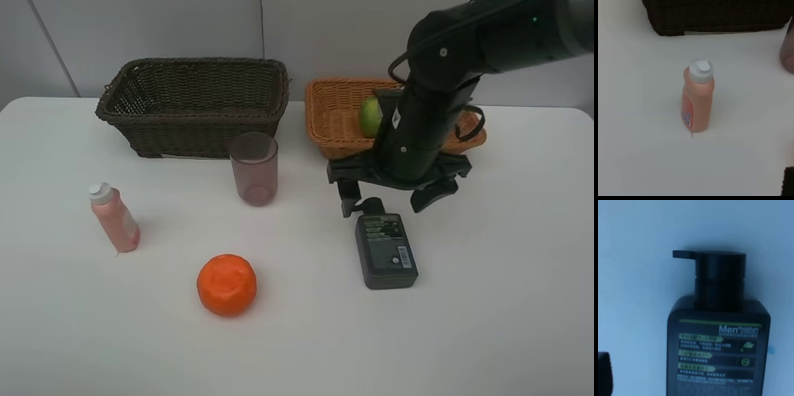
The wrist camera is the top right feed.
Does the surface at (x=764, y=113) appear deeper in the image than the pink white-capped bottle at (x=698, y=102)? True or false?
True
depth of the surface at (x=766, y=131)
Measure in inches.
16.9
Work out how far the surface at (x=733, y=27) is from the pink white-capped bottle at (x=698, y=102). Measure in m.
0.212
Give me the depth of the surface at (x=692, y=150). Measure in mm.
407
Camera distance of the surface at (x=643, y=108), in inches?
17.3
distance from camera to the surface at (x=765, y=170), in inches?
15.7
